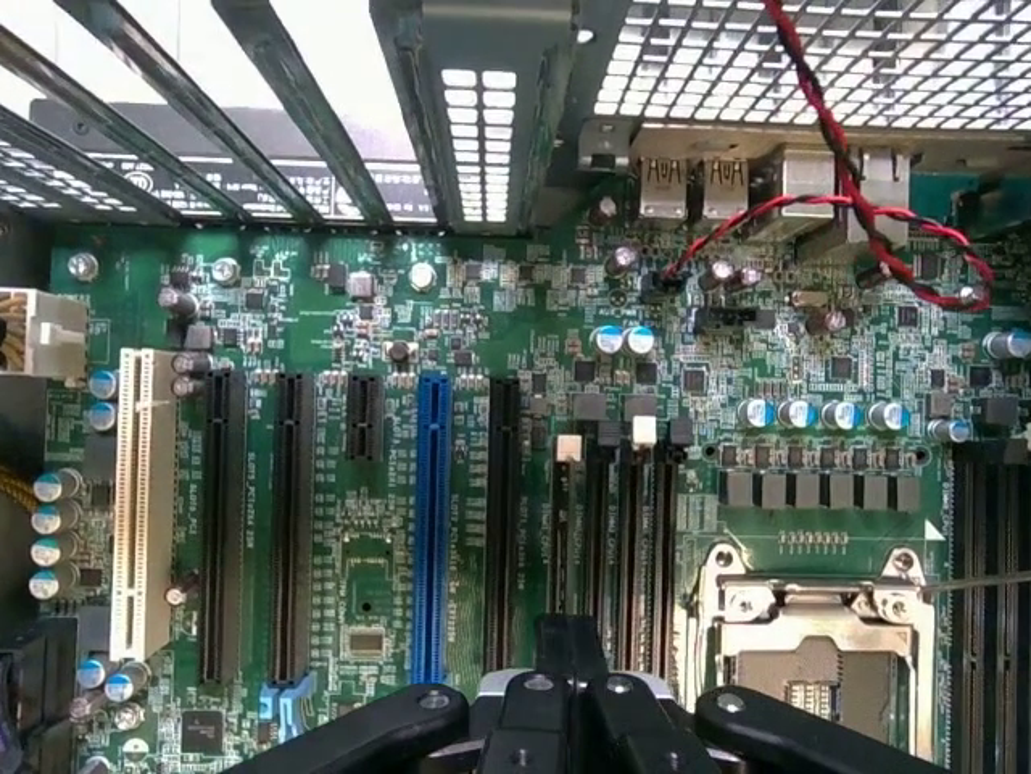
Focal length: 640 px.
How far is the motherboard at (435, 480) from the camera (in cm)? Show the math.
Real size ≈ 27.2 cm
Opposite edges: (38, 486), (952, 474)
Apparent size = √((952 − 38)² + (486 − 474)²) = 914 px
Distance from the camera = focal length × real size / apparent size = 640 × 27.2 / 914 = 19.0 cm
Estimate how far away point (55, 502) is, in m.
0.180
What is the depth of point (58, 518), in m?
0.178
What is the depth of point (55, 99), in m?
0.110
